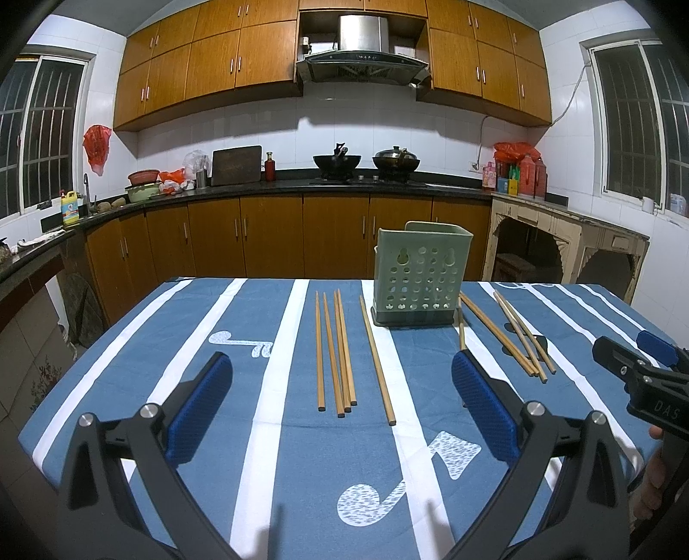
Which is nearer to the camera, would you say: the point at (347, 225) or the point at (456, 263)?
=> point at (456, 263)
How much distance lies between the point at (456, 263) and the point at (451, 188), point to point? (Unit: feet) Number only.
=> 5.1
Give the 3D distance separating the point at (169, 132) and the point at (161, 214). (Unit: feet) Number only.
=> 3.2
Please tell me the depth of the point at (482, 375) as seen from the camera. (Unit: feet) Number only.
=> 0.3
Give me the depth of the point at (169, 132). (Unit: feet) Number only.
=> 5.6
